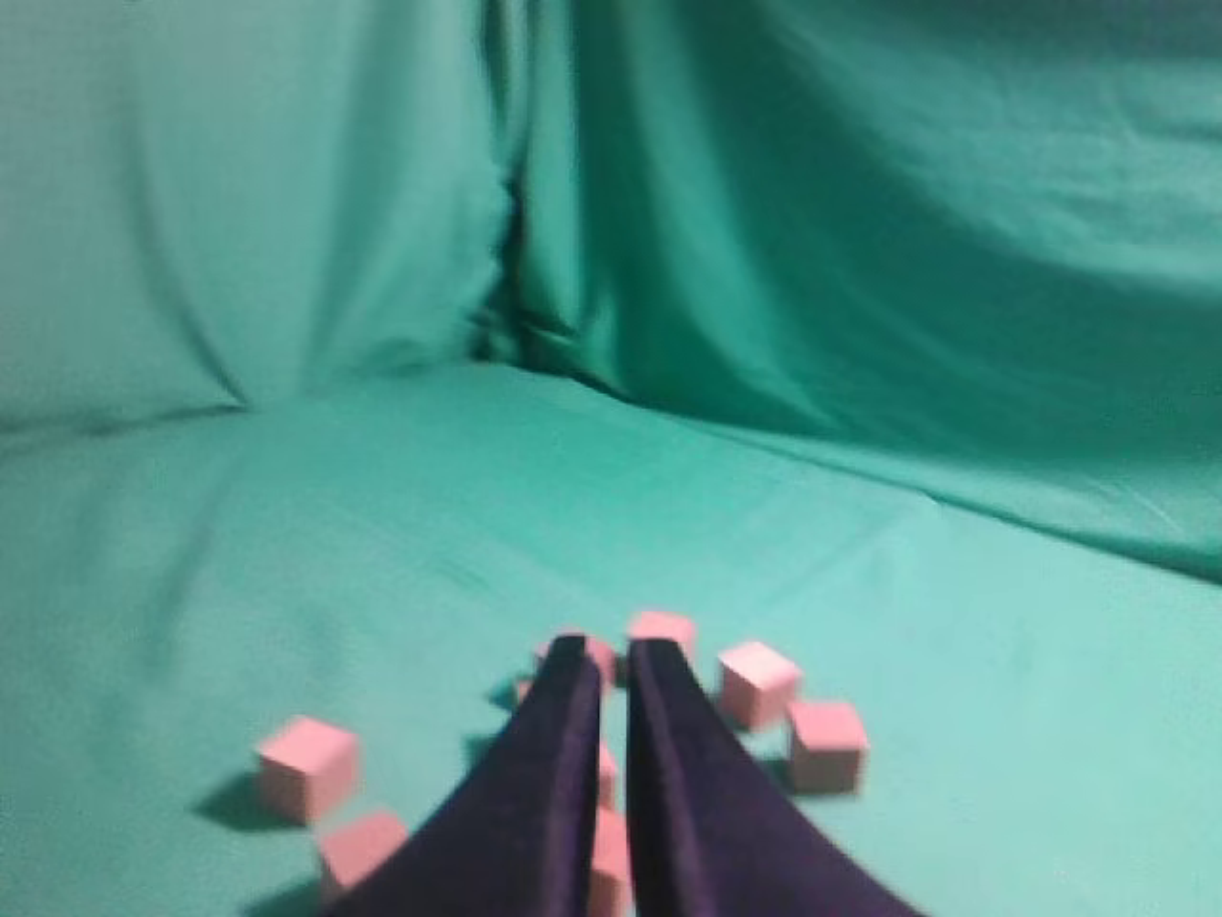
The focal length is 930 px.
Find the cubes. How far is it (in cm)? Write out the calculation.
Position in the image: (758, 681)
Edge pixels: (759, 642), (759, 730)
Size in the image = 730 - 642 = 88 px
Physical size ~ 4.5 cm
Distance = focal length * physical size / size in the image = 930 * 4.5 / 88 = 47.6 cm
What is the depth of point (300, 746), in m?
0.414
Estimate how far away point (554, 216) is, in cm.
102.2
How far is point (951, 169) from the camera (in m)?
0.746
